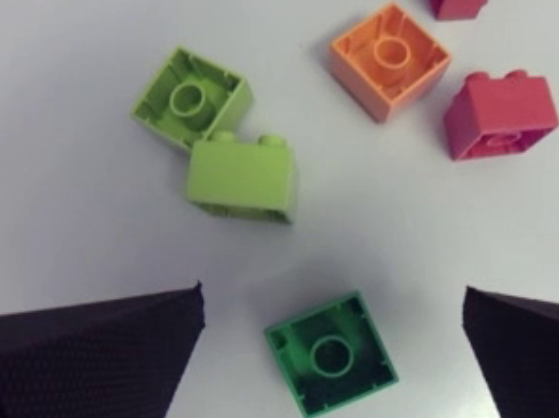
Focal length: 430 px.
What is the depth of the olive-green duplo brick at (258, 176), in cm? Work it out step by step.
Actual span: about 3.4 cm
Opposite edges: (188, 169), (297, 181)
Span in the image = sqrt((297 - 188)^2 + (181 - 169)^2) = 110 px
Distance from the camera = focal length * actual span / span in the image = 430 * 3.4 / 110 = 13.3 cm
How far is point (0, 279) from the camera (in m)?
0.144
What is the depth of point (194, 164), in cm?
12.5
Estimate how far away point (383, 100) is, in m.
0.143
